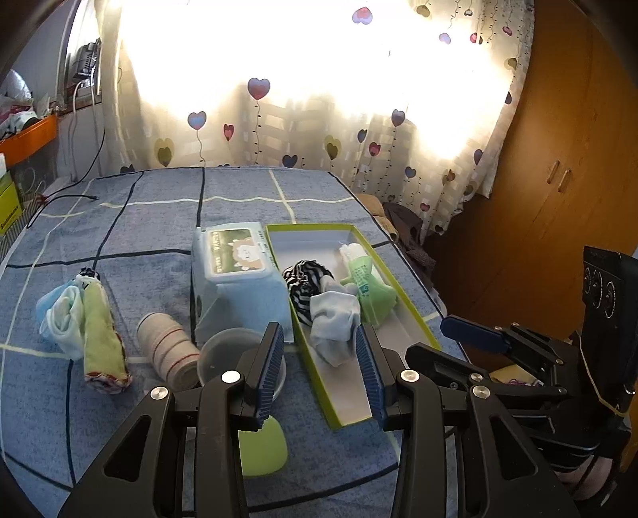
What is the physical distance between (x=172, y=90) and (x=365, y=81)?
0.54 m

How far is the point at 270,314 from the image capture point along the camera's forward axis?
0.743 feet

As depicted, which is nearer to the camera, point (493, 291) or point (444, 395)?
point (444, 395)

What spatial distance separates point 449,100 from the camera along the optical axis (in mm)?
625

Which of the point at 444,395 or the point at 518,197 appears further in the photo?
the point at 518,197

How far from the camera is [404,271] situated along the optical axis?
0.39m

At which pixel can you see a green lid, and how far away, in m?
(263,446), 0.131 m

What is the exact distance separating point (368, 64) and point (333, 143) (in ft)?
0.94

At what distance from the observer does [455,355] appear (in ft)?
0.95

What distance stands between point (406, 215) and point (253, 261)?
85.8 cm

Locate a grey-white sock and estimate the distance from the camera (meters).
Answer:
[335, 318], 0.241 meters

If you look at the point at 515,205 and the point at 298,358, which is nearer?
the point at 298,358

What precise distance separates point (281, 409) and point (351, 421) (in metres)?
0.07

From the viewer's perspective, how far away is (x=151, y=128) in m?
0.43

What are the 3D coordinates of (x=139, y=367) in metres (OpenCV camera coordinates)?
(-0.183, 0.103, 0.187)

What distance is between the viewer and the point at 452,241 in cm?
98.2

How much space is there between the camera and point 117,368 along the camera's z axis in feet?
0.51

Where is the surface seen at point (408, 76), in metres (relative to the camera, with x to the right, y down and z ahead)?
(0.302, -0.638, 0.590)

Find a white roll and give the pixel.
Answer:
(353, 251)

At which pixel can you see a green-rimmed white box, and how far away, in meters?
(415,330), 0.296 meters

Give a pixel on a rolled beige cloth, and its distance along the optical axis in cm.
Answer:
(168, 350), 17.1 cm

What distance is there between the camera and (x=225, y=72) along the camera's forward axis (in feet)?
1.44

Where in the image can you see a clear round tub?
[235, 354]
